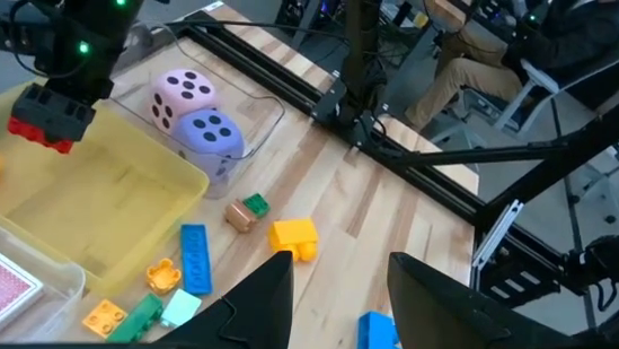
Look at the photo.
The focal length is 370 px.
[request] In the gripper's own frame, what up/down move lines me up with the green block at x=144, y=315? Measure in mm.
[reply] down by 186
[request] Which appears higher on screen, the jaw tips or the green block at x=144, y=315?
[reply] the jaw tips
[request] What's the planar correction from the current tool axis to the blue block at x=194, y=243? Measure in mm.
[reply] left by 165; down by 153
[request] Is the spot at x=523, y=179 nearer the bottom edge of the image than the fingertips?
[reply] no
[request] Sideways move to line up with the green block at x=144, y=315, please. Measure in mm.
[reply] left by 189
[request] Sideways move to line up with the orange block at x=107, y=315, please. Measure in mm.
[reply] left by 227
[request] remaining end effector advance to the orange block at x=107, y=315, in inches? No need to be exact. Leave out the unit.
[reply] 9
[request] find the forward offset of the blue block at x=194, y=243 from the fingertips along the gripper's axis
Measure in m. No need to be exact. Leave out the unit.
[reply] 0.34
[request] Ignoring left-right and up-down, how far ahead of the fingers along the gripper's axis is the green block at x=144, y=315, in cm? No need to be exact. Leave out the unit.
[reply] 23
